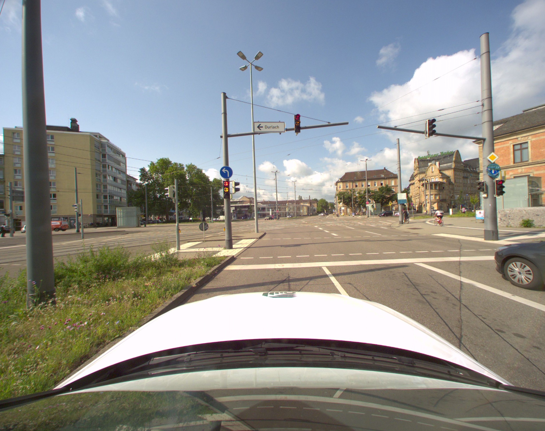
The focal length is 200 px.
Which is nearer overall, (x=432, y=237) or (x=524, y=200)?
(x=432, y=237)

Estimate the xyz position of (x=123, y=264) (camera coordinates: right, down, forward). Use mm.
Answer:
(-3965, 1273, 5276)

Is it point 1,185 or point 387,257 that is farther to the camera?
point 1,185

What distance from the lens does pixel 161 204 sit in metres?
68.4

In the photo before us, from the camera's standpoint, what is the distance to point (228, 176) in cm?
955

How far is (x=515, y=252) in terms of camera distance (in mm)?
4274

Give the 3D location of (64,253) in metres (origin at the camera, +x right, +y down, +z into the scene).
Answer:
(-10.71, 1.95, 10.29)

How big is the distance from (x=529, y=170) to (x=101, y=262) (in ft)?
136

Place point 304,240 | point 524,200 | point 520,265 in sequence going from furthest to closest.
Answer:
point 524,200, point 304,240, point 520,265

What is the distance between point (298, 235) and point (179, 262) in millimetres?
10455

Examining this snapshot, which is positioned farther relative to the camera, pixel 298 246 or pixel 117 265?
pixel 298 246

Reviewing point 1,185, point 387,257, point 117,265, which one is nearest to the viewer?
point 117,265

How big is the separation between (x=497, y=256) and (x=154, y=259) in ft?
28.5

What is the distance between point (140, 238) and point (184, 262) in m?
13.7

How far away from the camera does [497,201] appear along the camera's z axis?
2145cm

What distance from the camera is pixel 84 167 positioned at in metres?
49.2

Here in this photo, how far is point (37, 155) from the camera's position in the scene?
330 cm

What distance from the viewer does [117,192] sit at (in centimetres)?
5981

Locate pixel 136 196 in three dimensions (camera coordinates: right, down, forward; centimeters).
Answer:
(-4053, -511, 5901)

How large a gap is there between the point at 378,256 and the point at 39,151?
8858 millimetres

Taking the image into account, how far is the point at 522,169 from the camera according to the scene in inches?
1009

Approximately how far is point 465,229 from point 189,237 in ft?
71.2

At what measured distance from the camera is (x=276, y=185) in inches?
2303
